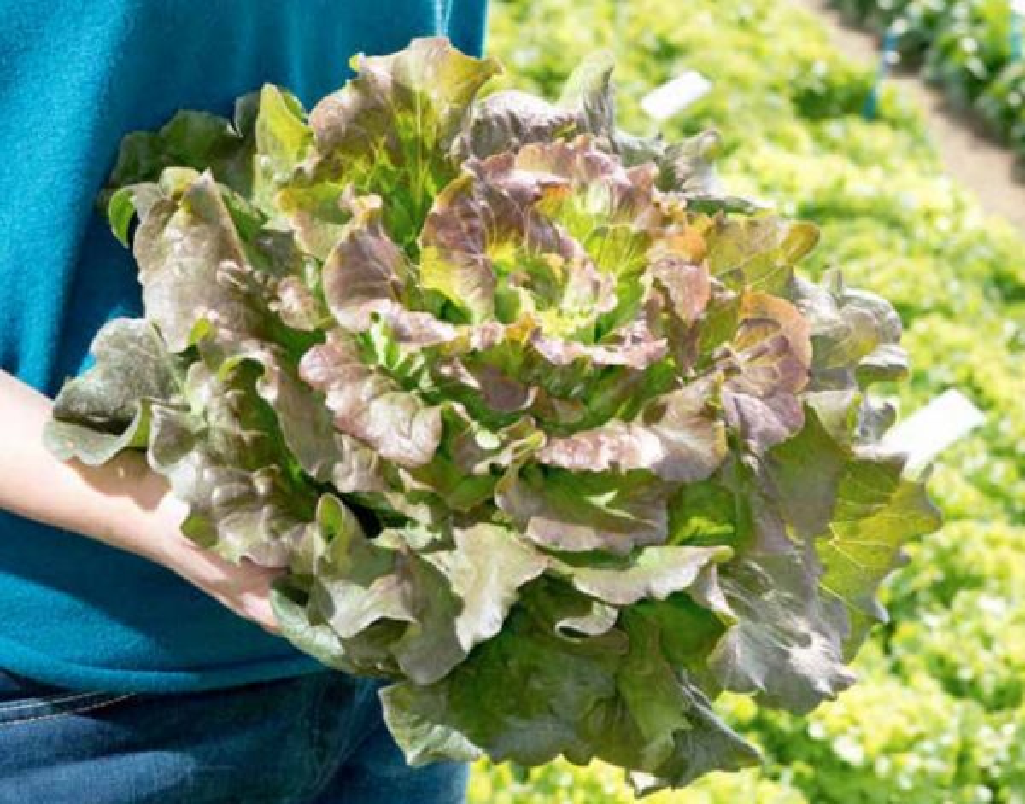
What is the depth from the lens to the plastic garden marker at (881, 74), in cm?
712.5
